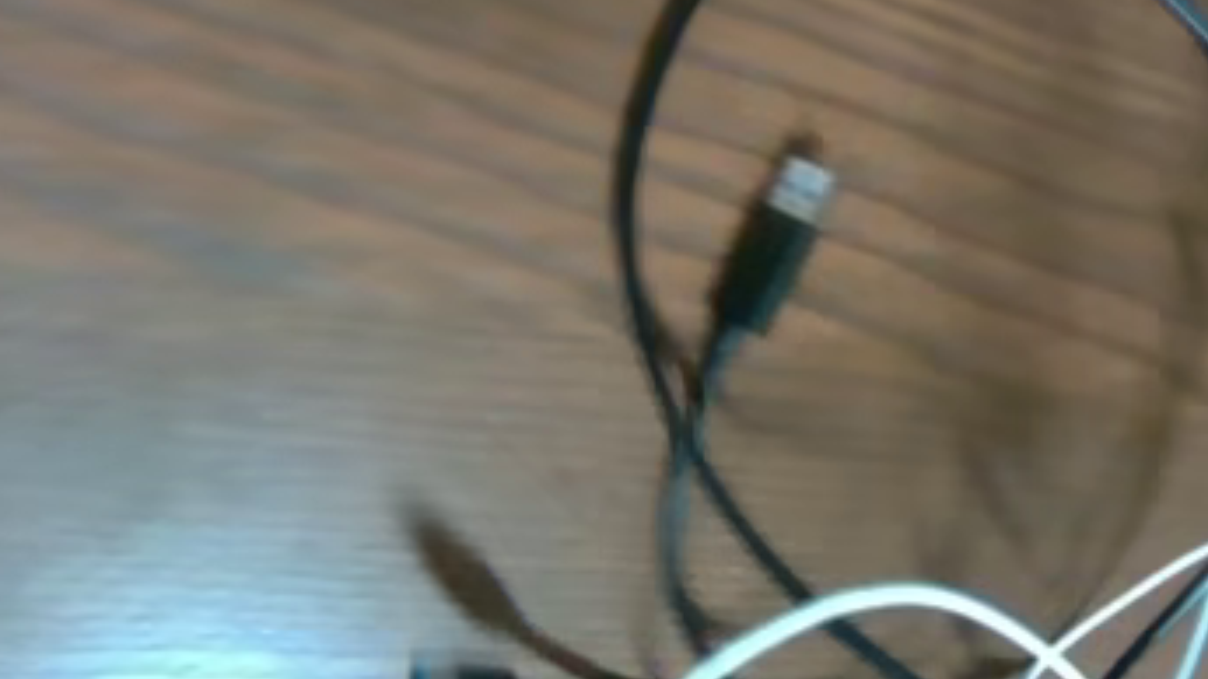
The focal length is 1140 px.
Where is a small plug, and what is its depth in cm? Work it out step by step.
Location: (775, 232)
Opposite edges: (730, 330), (817, 155)
Span in the image = √((817 - 730)² + (330 - 155)²) = 195 px
Physical span ≈ 4.5 cm
Distance = focal length · physical span / span in the image = 1140 · 4.5 / 195 = 26.3 cm
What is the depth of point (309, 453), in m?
0.236
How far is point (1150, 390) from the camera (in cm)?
32.5
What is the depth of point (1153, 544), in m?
0.342
